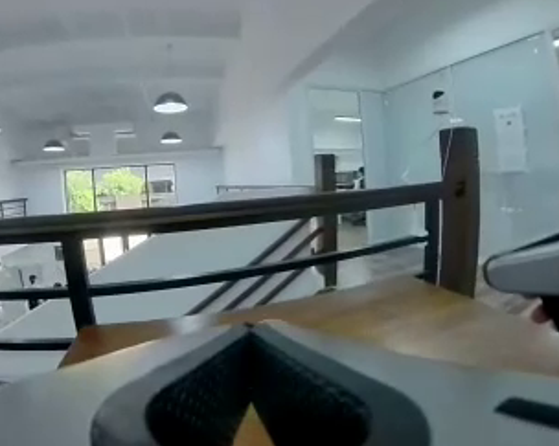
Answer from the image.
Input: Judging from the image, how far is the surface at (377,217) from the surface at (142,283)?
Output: Somewhere around 12.9 ft.
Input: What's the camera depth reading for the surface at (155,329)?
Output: Around 2.0 ft.
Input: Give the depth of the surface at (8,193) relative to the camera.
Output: Around 13.0 ft.
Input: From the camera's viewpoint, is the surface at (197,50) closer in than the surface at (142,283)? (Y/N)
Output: N
